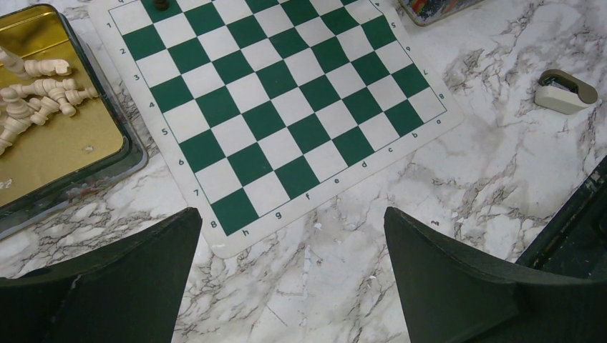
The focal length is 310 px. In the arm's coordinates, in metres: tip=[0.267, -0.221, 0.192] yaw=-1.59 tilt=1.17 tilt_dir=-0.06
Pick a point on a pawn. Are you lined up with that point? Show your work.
Pawn: pixel (57, 92)
Where the gripper would land, going straight down: (278, 243)
Offset right in the image ≈ -0.226 m
Offset up in the image ≈ 0.145 m
Image right, in the arm's axes = (cos(yaw), sin(yaw)) = (cos(-1.59), sin(-1.59)) = (-0.019, -1.000)
Image up, in the arm's axes = (-sin(yaw), cos(yaw)) = (1.000, -0.019)
Move = offset right × image right + offset up × image up = -0.226 × (-0.019, -1.000) + 0.145 × (1.000, -0.019) = (0.149, 0.223) m
Target = tip + move = (0.267, -0.221) + (0.149, 0.223) = (0.416, 0.002) m
Length of the move = √(0.149² + 0.223²) = 0.268 m
Lined up (within 0.02 m)? 0.268 ≥ 0.02, so no
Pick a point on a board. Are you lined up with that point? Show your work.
Board: pixel (289, 93)
Where the gripper would land, going straight down: (278, 243)
Offset right in the image ≈ 0.009 m
Offset up in the image ≈ 0.170 m
Image right, in the arm's axes = (cos(yaw), sin(yaw)) = (cos(-1.59), sin(-1.59)) = (-0.019, -1.000)
Image up, in the arm's axes = (-sin(yaw), cos(yaw)) = (1.000, -0.019)
Move = offset right × image right + offset up × image up = 0.009 × (-0.019, -1.000) + 0.170 × (1.000, -0.019) = (0.170, -0.012) m
Target = tip + move = (0.267, -0.221) + (0.170, -0.012) = (0.437, -0.233) m
Length of the move = √(0.170² + (-0.012)²) = 0.170 m
Lined up (within 0.02 m)? 0.170 ≥ 0.02, so no
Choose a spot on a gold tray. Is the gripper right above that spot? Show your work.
Gold tray: pixel (61, 146)
Where the gripper would land, going straight down: (278, 243)
Offset right in the image ≈ -0.221 m
Offset up in the image ≈ 0.094 m
Image right, in the arm's axes = (cos(yaw), sin(yaw)) = (cos(-1.59), sin(-1.59)) = (-0.019, -1.000)
Image up, in the arm's axes = (-sin(yaw), cos(yaw)) = (1.000, -0.019)
Move = offset right × image right + offset up × image up = -0.221 × (-0.019, -1.000) + 0.094 × (1.000, -0.019) = (0.098, 0.219) m
Target = tip + move = (0.267, -0.221) + (0.098, 0.219) = (0.365, -0.002) m
Length of the move = √(0.098² + 0.219²) = 0.240 m
Lined up (within 0.02 m)? 0.240 ≥ 0.02, so no
